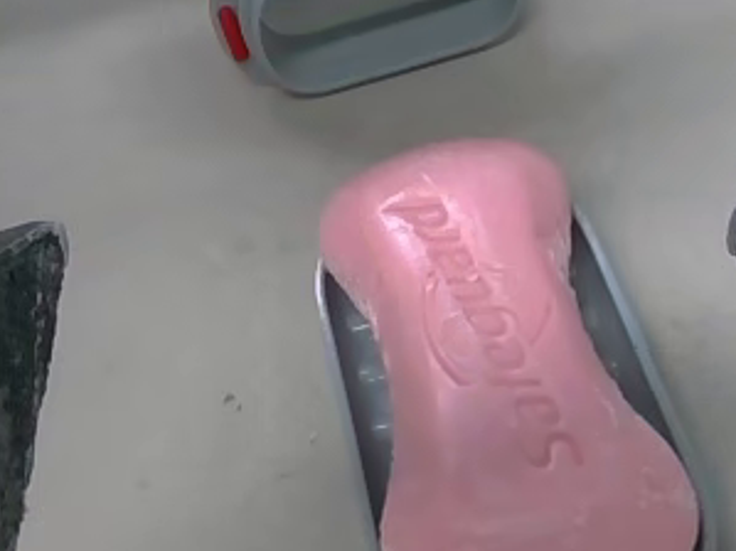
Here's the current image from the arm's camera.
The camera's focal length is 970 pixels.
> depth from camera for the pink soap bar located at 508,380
15.2 cm
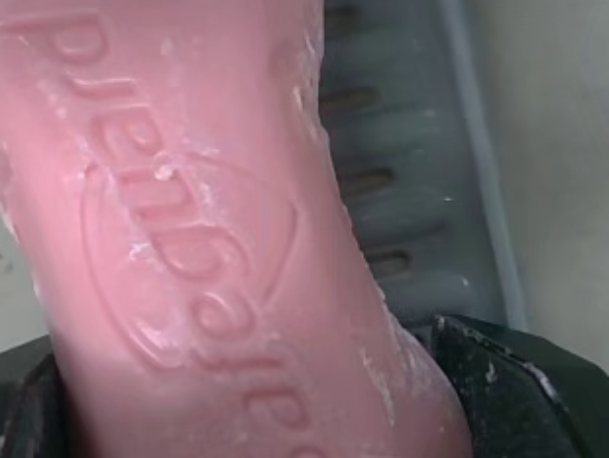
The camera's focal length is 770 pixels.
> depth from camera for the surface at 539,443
7.5 cm
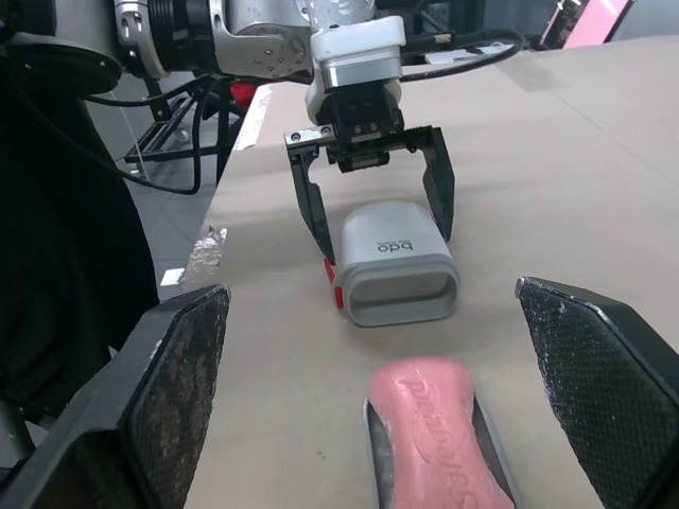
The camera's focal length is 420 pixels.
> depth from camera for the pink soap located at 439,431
16.0 cm
